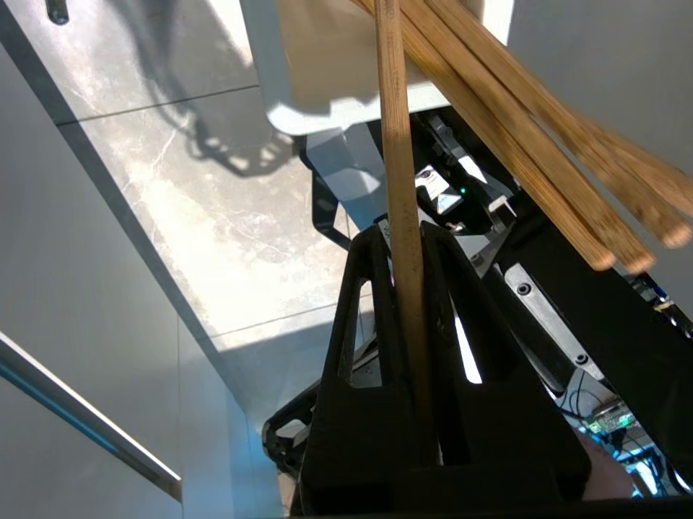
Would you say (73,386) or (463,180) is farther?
(463,180)

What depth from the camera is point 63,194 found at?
1.934 feet

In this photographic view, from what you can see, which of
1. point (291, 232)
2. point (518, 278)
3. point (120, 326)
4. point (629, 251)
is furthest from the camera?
point (291, 232)

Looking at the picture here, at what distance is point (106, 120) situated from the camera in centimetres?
73.6

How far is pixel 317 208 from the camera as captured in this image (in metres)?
0.657

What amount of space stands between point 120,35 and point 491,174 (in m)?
0.545

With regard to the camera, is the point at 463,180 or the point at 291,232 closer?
the point at 463,180

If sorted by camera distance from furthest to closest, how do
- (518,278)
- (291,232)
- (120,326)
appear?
(291,232) → (120,326) → (518,278)

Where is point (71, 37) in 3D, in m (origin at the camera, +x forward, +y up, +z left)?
(0.649, 0.297, 0.366)

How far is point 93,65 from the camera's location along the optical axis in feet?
2.226

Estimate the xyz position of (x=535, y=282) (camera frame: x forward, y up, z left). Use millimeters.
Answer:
(349, -18, -144)

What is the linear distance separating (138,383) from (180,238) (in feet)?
1.110

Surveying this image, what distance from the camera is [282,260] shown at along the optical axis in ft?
3.409

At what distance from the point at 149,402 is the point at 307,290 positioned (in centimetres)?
51.4

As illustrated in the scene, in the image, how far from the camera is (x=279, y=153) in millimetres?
845

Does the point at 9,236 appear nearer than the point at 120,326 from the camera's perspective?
Yes

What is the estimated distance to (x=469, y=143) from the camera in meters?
0.637

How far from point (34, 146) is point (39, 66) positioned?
0.173 meters

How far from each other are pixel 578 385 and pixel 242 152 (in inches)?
25.19

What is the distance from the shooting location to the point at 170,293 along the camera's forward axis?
101.1cm

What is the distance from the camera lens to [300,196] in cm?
92.2

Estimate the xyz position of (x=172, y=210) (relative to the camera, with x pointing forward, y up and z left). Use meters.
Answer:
(0.869, 0.089, 0.314)

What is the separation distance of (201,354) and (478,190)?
2.235 ft
